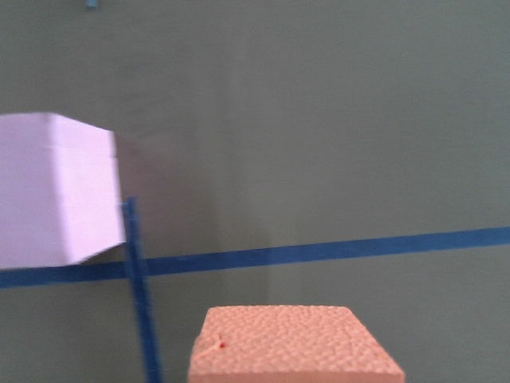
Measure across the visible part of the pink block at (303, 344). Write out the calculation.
Actual size ≈ 4.6 cm
Edge pixels: (194, 344), (378, 344)
Apparent size = 378 − 194 = 184 px
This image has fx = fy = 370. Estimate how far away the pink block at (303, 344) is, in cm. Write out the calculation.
Depth = focal length × actual size ÷ apparent size = 370 × 4.6 ÷ 184 = 9.2 cm
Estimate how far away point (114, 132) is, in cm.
21.2
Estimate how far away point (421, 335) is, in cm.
21.1
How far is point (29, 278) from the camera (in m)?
0.216
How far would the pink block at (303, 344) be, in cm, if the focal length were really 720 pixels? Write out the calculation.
Depth = focal length × actual size ÷ apparent size = 720 × 4.6 ÷ 184 = 18.0 cm
